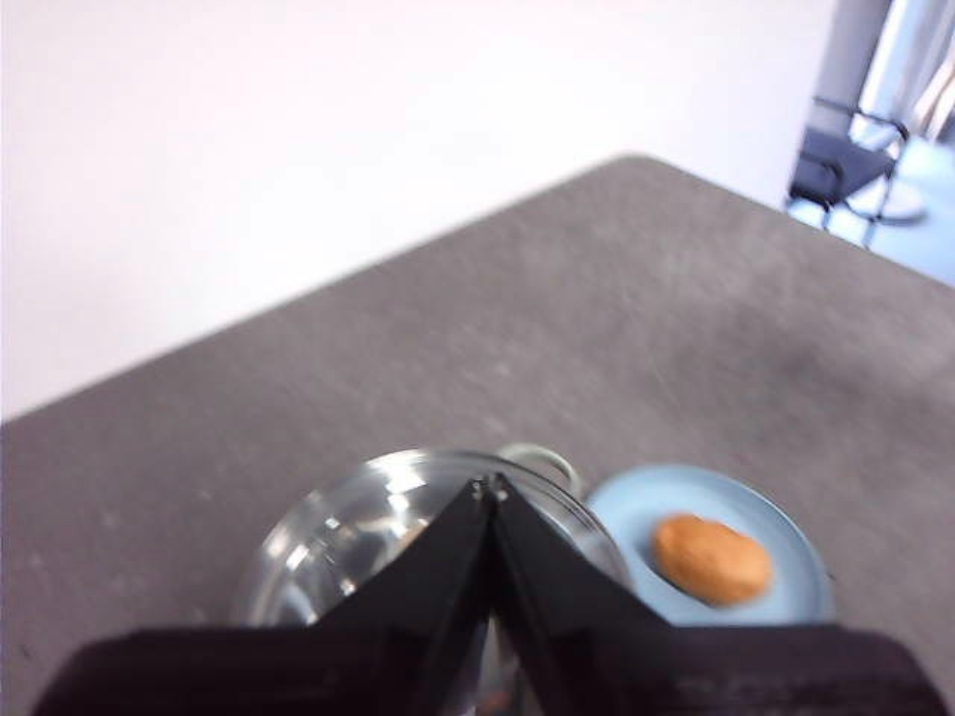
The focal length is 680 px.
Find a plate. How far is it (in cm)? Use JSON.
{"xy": [769, 515], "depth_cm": 60.3}
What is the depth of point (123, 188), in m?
0.693
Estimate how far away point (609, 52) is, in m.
1.062
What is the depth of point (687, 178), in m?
1.134
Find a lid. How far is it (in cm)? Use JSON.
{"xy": [349, 537], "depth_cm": 47.9}
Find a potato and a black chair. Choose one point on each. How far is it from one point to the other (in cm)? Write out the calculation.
Potato: pixel (712, 558), depth ≈ 52.8 cm
Black chair: pixel (842, 149), depth ≈ 201.5 cm
Difference across the image ≈ 116.7 cm
Depth difference = 201.5 - 52.8 = 148.7 cm
Total distance = √(difference across the image² + depth difference²) = √(116.7² + 148.7²) = 189.0 cm
